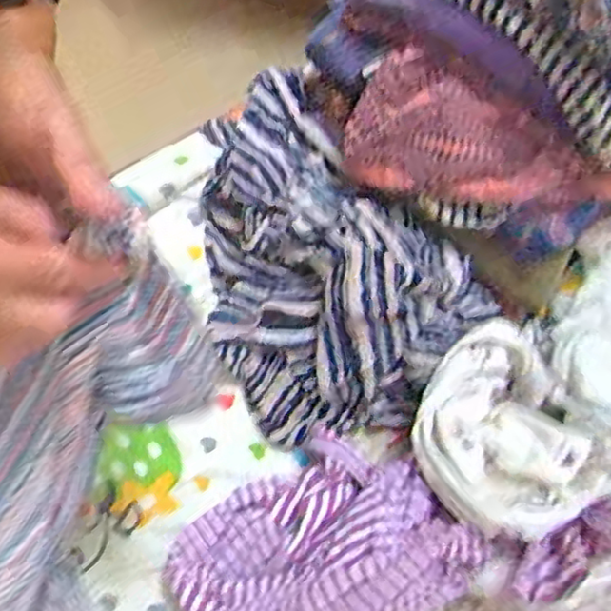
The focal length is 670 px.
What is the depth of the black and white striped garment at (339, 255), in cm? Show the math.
Endpoints: (202, 126), (427, 382)
Physical size ≈ 29.0 cm
Size in the image = √((427 − 202)² + (382 − 126)²) = 341 px
Distance from the camera = focal length × physical size ÷ size in the image = 670 × 29.0 ÷ 341 = 57.0 cm
